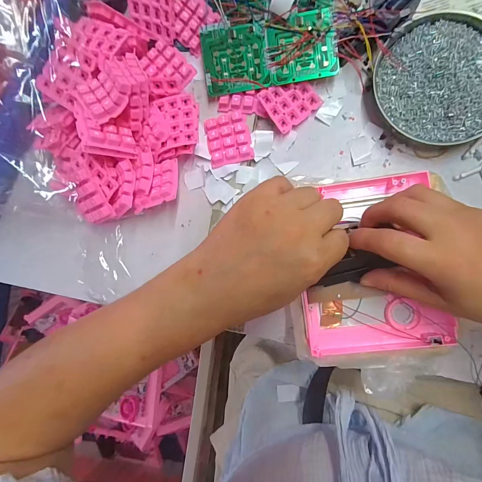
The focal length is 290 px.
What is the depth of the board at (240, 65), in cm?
31.9
